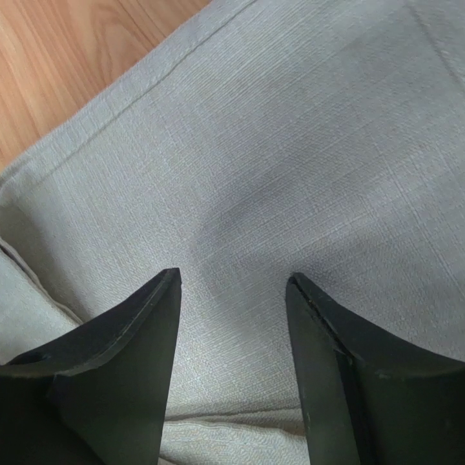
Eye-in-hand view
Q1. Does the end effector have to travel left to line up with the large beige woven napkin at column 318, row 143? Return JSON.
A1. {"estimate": false}

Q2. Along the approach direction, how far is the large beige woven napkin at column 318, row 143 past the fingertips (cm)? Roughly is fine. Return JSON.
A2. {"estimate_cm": 3}

